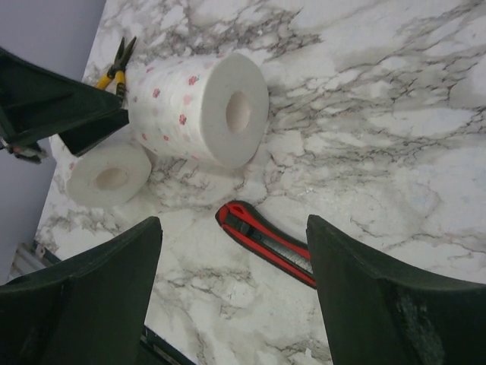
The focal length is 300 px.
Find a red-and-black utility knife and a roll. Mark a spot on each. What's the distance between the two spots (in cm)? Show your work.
Red-and-black utility knife: at (237, 217), depth ≈ 31.4 cm
Roll: at (198, 108), depth ≈ 26.0 cm
Difference across the image ≈ 10.5 cm
Depth difference = 31.4 - 26.0 = 5.4 cm
Straight-line distance = √(difference across the image² + depth difference²) = √(10.5² + 5.4²) = 11.8 cm
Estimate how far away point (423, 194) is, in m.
0.238
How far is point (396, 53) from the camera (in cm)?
27.2
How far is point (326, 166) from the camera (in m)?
0.289
